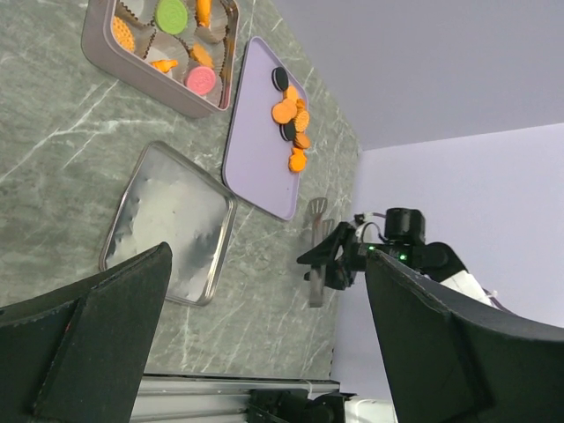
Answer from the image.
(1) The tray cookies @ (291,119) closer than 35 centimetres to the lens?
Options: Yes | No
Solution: No
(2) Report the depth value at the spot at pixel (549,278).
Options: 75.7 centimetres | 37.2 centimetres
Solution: 75.7 centimetres
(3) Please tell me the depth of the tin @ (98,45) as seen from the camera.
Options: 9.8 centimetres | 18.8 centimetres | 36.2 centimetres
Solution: 36.2 centimetres
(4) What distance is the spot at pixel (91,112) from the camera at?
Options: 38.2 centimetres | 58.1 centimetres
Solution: 38.2 centimetres
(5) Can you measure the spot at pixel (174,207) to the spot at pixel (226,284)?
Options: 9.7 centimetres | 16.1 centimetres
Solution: 16.1 centimetres
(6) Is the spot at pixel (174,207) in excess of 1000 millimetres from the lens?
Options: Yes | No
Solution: No
